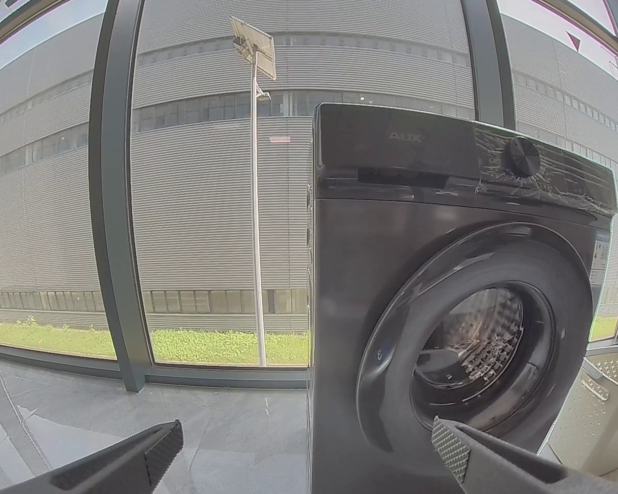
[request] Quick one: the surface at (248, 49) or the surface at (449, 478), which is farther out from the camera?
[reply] the surface at (248, 49)
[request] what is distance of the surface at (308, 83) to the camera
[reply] about 91.7 centimeters
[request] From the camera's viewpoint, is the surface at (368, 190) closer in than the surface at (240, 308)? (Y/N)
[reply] Y
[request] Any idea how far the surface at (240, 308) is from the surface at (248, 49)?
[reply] about 99.4 centimeters
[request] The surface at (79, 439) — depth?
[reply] about 57.1 centimeters
